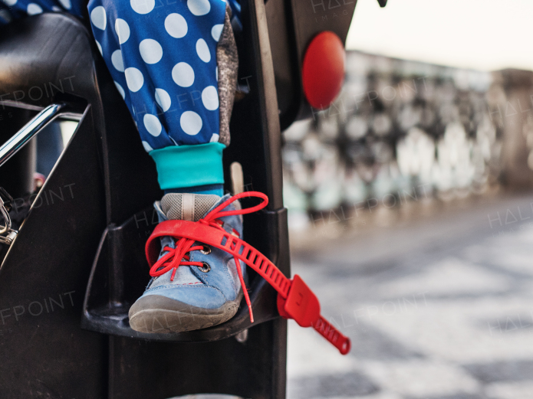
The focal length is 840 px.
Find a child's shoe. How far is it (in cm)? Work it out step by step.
Location: (190, 276)
Edges: (175, 331), (212, 194)
Apparent size = √((212 − 175)² + (331 − 194)²) = 142 px
True size ≈ 12.9 cm
Depth = focal length × true size ÷ apparent size = 840 × 12.9 ÷ 142 = 76.3 cm
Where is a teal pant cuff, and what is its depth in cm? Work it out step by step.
Location: (189, 165)
Edges: (156, 168), (222, 161)
Apparent size = √((222 − 156)² + (168 − 161)²) = 66 px
True size ≈ 6.3 cm
Depth = focal length × true size ÷ apparent size = 840 × 6.3 ÷ 66 = 80.2 cm
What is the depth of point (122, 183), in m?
0.798
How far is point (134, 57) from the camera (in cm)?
77.5
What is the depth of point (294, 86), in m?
0.910
